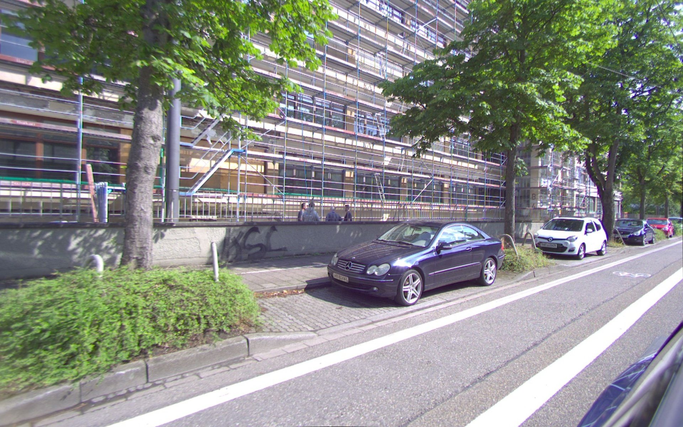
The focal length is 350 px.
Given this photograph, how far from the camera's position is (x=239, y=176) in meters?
18.8

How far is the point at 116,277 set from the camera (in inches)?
270

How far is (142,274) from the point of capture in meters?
7.26

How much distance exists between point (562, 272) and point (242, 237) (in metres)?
8.73

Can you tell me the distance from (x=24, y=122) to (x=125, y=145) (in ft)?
12.0

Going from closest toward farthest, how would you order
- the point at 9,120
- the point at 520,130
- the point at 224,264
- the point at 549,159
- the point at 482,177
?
the point at 224,264 → the point at 520,130 → the point at 9,120 → the point at 482,177 → the point at 549,159

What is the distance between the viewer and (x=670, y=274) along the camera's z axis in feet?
29.4

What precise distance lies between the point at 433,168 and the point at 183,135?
65.9 ft

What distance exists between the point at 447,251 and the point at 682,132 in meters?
24.3

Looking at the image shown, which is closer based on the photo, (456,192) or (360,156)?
(360,156)

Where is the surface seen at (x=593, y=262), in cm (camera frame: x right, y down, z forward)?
(856, 169, 1177)

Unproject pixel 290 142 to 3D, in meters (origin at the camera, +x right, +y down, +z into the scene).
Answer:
(-2.68, -3.76, 20.58)

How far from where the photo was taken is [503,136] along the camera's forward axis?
1016 cm

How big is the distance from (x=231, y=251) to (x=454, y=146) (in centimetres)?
2762

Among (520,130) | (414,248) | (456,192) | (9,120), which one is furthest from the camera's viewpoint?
(456,192)

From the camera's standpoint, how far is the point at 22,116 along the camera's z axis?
1328 centimetres

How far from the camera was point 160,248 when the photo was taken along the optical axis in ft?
25.8

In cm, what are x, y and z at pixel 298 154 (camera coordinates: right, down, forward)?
(-234, -321, 2167)

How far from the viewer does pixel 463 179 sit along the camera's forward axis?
33.0 m

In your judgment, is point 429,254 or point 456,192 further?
point 456,192

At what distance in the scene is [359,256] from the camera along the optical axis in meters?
6.10

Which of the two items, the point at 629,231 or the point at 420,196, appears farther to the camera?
the point at 420,196

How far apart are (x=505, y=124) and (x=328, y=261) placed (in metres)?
7.96
